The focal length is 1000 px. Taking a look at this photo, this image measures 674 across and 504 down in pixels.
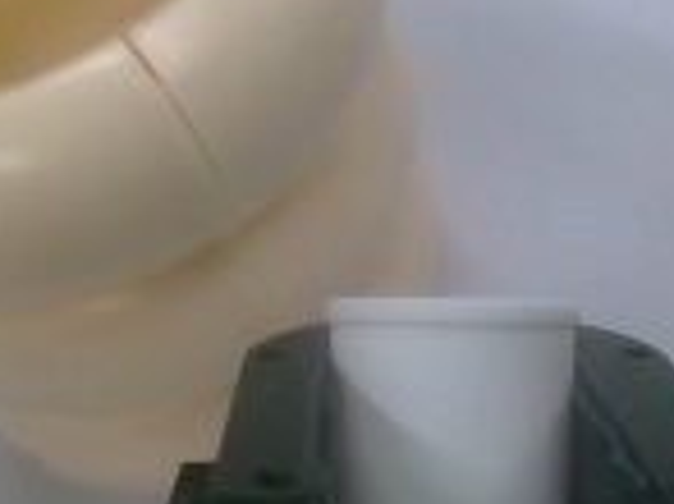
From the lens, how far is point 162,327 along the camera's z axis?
0.146 m

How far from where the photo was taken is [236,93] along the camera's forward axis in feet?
0.410

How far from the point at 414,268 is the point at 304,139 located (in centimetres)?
6.0

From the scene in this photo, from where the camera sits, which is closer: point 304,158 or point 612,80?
point 304,158

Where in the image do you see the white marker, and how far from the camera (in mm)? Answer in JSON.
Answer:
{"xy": [456, 487], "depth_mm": 81}

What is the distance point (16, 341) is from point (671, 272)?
0.127 m

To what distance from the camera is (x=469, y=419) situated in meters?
0.081

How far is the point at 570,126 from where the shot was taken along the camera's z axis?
0.229 m

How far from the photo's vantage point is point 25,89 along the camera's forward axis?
12.1 cm

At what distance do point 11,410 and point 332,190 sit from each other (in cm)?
6.9

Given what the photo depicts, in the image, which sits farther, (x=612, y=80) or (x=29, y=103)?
(x=612, y=80)

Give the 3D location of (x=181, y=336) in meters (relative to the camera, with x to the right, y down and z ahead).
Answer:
(-0.023, 0.013, 0.148)

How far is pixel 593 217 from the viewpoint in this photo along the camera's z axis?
212 millimetres

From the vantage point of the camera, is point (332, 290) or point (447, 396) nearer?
point (447, 396)

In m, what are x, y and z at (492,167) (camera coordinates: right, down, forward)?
(0.035, -0.019, 0.226)

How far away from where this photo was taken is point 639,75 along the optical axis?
23.3cm

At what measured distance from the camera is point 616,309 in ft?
0.651
